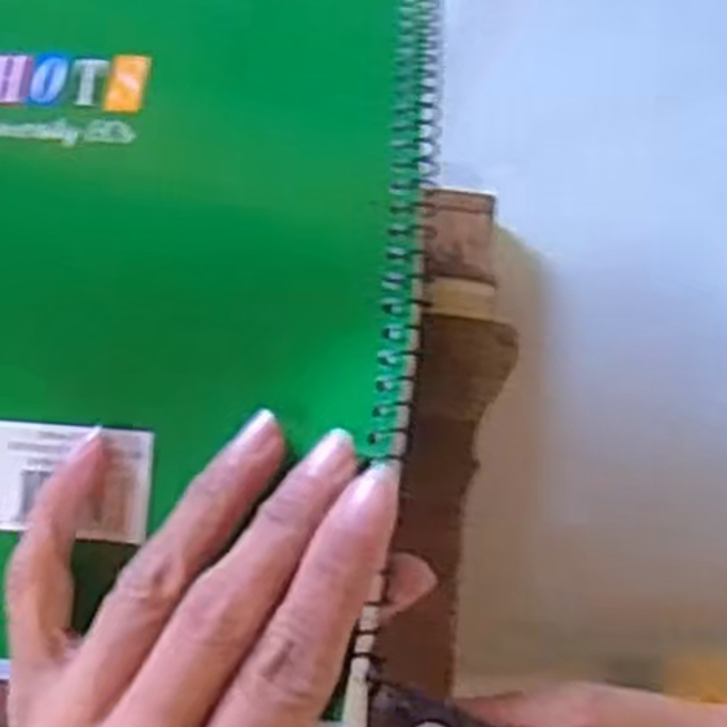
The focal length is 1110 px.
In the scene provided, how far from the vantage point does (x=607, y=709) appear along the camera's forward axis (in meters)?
0.267

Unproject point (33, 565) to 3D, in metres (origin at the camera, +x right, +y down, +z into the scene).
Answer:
(-0.078, 0.046, 0.268)

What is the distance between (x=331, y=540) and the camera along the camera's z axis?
244 mm

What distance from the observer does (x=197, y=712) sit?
240mm

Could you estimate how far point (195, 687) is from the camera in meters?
0.240

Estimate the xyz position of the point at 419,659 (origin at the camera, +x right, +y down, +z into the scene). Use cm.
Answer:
(1.6, 9.0, 37.2)

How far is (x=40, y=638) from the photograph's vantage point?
0.267 metres

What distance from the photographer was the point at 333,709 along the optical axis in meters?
0.245

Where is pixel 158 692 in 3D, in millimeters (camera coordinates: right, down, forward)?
(-43, 66, 241)

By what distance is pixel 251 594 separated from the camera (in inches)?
9.64

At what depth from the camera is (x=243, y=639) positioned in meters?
0.242

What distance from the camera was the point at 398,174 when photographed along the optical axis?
0.283m
